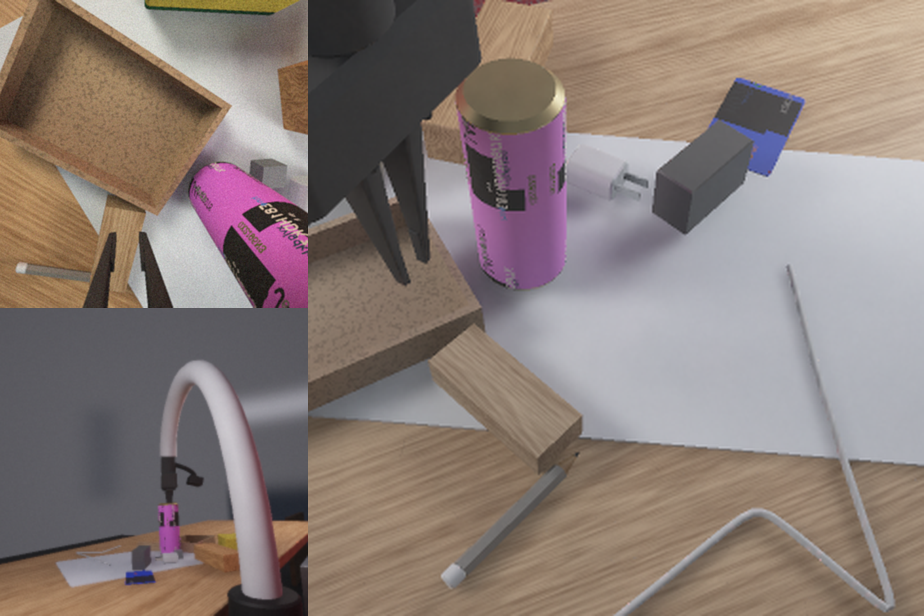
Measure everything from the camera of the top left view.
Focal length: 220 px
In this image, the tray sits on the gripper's left.
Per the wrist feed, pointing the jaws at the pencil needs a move down.
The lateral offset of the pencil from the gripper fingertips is 71 mm to the left.
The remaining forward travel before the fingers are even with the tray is 69 mm.
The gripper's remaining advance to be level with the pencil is 70 mm.
